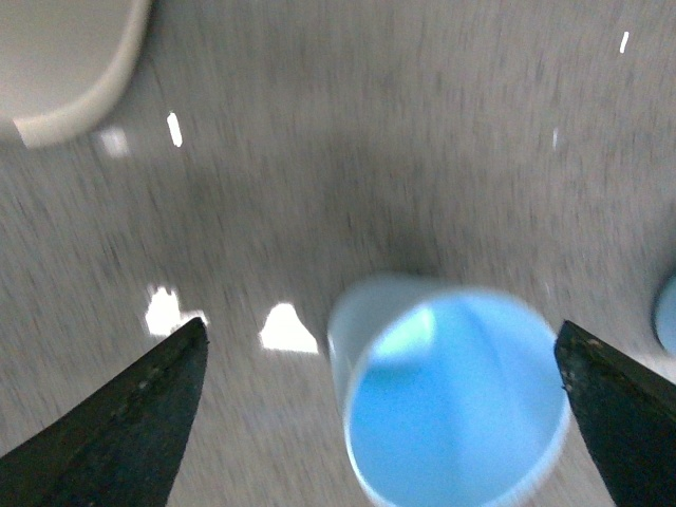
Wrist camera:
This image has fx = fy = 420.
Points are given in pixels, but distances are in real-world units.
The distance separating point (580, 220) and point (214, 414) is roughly 20.9 cm.
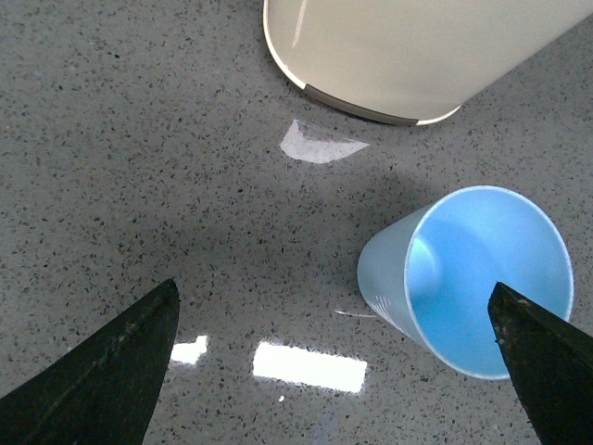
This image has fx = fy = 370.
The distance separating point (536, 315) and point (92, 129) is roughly 21.6 cm.
